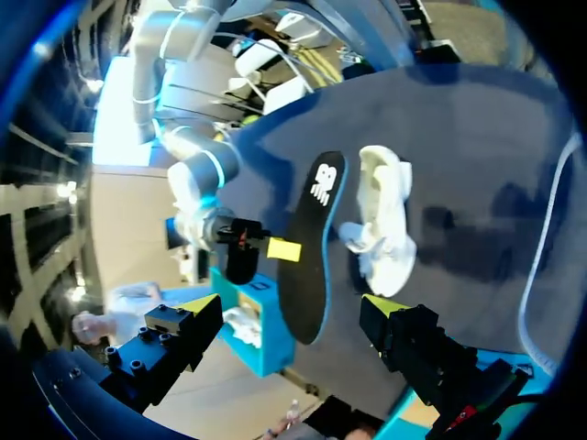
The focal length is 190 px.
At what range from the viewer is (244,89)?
1.612 meters

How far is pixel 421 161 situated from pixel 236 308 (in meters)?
0.781

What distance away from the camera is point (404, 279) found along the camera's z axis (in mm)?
317

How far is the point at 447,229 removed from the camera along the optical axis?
0.285 metres

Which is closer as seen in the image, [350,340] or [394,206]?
[394,206]

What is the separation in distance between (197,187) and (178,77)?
2227 mm

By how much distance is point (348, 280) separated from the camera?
0.446 metres

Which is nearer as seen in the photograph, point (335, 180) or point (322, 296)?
point (322, 296)

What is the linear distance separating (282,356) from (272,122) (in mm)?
843

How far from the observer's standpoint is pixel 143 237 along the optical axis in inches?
72.82

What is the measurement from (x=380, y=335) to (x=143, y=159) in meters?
2.169

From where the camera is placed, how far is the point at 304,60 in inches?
63.22

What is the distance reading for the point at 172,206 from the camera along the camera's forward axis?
202.0 centimetres

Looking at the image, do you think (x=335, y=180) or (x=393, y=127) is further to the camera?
(x=393, y=127)

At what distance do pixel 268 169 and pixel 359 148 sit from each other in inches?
14.05

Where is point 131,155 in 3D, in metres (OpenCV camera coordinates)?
(-1.574, -0.679, 1.326)

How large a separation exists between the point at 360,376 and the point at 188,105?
255.9 cm

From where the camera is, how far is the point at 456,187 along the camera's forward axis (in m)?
0.269

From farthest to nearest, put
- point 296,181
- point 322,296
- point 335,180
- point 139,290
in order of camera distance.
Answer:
point 139,290 > point 296,181 > point 335,180 > point 322,296

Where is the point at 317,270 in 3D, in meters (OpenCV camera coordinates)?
(0.029, 0.052, 0.214)

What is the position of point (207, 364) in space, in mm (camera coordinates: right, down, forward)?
(-935, 1555, 1589)

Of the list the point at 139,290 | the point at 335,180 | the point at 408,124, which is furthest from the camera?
the point at 139,290

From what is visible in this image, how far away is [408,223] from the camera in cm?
34.6
